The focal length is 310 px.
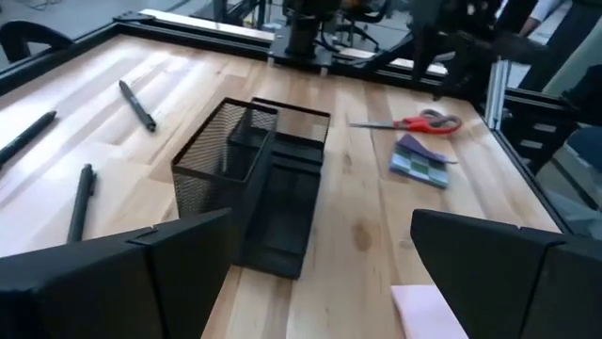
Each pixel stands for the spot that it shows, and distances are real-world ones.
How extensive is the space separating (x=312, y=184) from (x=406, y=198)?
125 mm

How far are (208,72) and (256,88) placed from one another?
3.73 inches

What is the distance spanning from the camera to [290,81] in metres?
0.557

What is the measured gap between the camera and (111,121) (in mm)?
385

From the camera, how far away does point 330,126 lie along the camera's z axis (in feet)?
1.514

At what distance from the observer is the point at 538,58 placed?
333 millimetres

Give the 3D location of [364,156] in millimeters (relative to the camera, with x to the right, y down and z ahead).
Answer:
(84, -21, 415)

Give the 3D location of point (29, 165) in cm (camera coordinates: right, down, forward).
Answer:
(-28.1, -0.7, 30.9)

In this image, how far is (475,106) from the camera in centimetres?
60.1

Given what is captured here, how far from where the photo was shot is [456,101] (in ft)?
2.006

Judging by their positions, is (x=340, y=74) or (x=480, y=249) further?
(x=340, y=74)

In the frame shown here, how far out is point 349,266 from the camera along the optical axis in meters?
0.281

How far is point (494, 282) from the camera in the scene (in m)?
0.074

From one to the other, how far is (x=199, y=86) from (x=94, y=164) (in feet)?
0.715

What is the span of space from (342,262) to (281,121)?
0.200 m

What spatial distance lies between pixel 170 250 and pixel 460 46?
1.259 ft

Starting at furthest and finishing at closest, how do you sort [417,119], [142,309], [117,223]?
[417,119]
[117,223]
[142,309]

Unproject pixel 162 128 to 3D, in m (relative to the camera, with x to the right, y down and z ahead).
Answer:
(-0.181, -0.056, 0.390)

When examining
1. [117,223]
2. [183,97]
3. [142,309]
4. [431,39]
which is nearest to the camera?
[142,309]

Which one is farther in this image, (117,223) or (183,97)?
(183,97)

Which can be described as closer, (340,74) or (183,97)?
(183,97)

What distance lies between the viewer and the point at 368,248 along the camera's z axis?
11.81 inches

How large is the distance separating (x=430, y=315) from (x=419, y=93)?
0.467m
